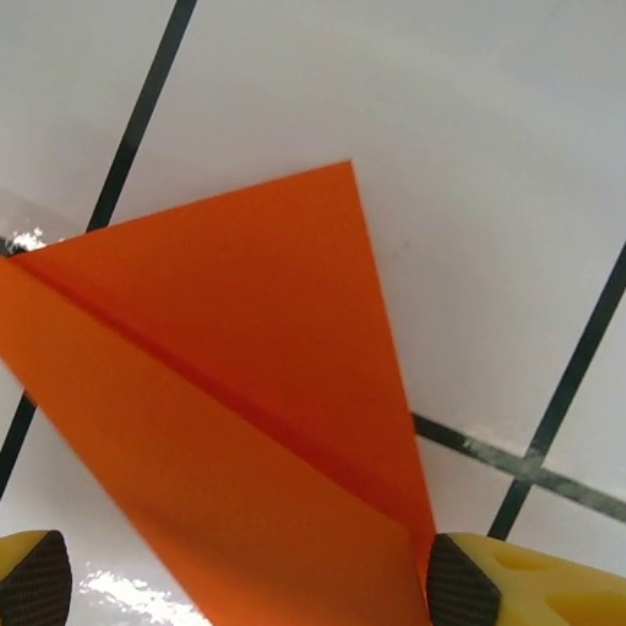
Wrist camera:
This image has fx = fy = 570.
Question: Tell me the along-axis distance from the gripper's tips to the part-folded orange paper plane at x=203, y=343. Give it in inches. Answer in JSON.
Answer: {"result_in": 1.4}

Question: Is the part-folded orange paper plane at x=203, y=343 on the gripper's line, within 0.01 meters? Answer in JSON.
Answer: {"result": false}

